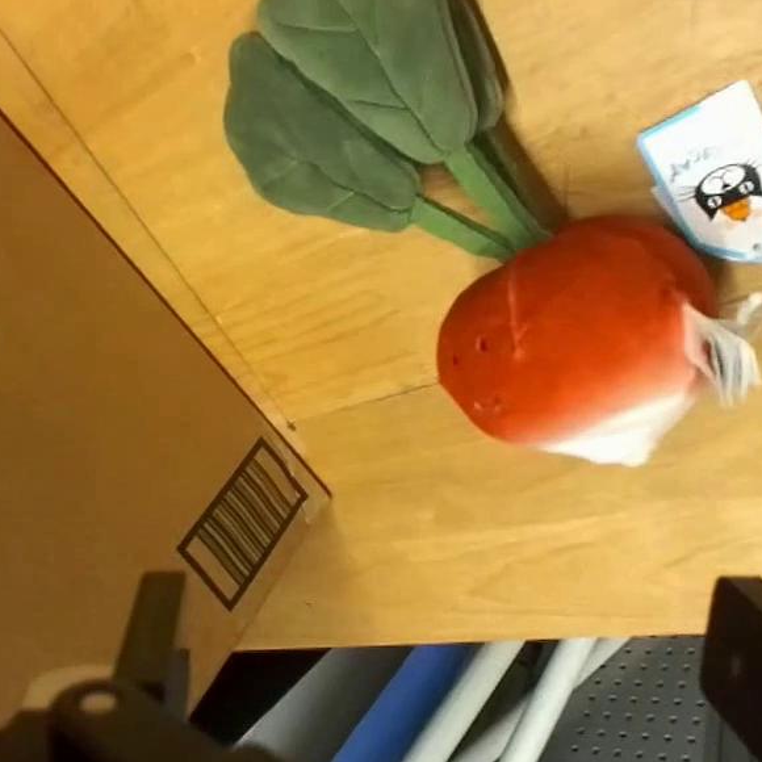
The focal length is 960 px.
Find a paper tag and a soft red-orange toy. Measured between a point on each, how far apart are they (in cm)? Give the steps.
Paper tag: pixel (728, 191), depth ≈ 28.3 cm
Soft red-orange toy: pixel (587, 342), depth ≈ 26.5 cm
Difference across the image ≈ 6.6 cm
Depth difference = 28.3 − 26.5 = 1.8 cm
Distance = √(difference across the image² + depth difference²) = √(6.6² + 1.8²) = 6.8 cm
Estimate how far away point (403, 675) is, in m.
1.24
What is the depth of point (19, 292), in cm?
38.7
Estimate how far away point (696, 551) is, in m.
0.38
